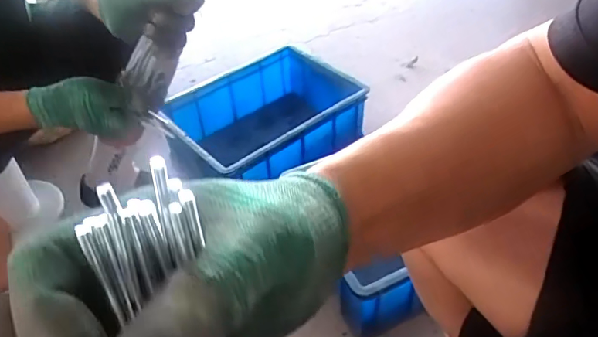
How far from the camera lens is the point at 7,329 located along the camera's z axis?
976 mm

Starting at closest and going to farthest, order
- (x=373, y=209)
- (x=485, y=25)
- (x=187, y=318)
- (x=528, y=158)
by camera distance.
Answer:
(x=187, y=318) < (x=373, y=209) < (x=528, y=158) < (x=485, y=25)

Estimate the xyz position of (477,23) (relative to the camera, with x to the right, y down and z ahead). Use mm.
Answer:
(698, -568, 1918)

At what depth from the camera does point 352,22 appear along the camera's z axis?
1.637 m

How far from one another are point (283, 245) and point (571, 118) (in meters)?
0.249

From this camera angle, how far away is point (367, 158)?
0.262 meters

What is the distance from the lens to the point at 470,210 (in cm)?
30.9

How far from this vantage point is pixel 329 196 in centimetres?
23.1

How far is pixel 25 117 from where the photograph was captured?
57.8 centimetres

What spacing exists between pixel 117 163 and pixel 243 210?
35.29 inches

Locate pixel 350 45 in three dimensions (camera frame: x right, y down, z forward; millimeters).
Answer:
(170, -408, 1618)

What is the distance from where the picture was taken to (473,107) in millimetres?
308

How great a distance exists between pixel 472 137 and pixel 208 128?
1.017m

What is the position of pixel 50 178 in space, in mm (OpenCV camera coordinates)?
(-568, 22, 1119)

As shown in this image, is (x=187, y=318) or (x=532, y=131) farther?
(x=532, y=131)

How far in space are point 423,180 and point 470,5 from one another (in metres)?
1.823

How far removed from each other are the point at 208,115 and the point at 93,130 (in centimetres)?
63.7

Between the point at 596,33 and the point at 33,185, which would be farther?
the point at 33,185

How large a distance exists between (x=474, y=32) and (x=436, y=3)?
0.241m

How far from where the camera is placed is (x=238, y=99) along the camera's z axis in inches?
49.69

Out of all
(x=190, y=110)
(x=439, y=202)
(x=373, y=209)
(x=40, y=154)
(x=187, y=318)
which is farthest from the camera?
(x=190, y=110)

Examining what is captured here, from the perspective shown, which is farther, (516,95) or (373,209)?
(516,95)

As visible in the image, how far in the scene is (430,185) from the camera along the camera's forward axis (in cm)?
27.6
